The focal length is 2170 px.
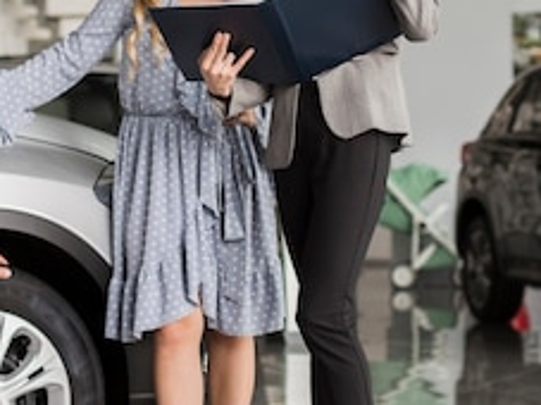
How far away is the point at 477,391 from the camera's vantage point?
8.66 meters

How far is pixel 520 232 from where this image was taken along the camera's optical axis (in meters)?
11.4

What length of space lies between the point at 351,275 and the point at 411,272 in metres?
9.59

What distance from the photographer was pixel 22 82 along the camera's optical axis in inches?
200

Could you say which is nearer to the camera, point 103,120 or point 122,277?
point 122,277

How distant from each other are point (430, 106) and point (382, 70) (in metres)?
12.8

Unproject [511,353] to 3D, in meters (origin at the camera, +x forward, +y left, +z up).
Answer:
(10.40, -1.15, -0.72)

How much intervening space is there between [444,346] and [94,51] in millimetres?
5950

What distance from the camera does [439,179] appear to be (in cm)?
1527

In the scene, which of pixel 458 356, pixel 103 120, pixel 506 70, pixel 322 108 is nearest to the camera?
pixel 322 108

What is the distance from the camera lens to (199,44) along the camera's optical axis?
472 cm

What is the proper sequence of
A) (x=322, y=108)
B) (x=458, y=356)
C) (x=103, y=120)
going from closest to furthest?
1. (x=322, y=108)
2. (x=103, y=120)
3. (x=458, y=356)

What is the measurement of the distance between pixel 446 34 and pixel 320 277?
1271cm

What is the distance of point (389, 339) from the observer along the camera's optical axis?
1134 centimetres

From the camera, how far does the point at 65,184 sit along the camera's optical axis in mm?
5172

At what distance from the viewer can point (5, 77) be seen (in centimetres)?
505

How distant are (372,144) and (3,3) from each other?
46.6ft

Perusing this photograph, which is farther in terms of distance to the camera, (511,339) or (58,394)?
(511,339)

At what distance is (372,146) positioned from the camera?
15.8ft

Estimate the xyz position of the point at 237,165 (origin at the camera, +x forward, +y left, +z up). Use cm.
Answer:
(512, 8, 9)

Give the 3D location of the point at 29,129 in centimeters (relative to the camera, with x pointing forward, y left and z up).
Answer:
(531, 59, 18)

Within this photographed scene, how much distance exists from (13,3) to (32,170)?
13.8 m
